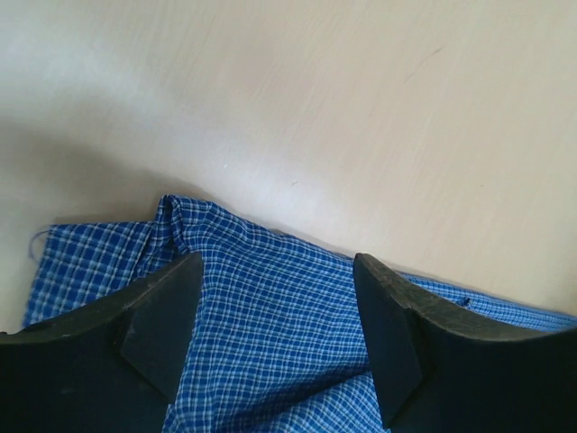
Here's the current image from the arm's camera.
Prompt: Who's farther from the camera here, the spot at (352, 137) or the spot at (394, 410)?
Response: The spot at (352, 137)

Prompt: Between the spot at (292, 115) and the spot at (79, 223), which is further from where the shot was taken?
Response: The spot at (292, 115)

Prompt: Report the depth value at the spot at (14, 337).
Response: Around 0.063 m

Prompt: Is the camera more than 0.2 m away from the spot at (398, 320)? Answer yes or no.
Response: No

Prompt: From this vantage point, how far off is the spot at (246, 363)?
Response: Around 0.214 m

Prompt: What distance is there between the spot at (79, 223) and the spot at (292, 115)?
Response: Around 0.126 m

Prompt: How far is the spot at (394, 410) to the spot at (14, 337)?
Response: Around 0.087 m

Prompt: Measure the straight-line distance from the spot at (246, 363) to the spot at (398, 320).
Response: Around 0.152 m

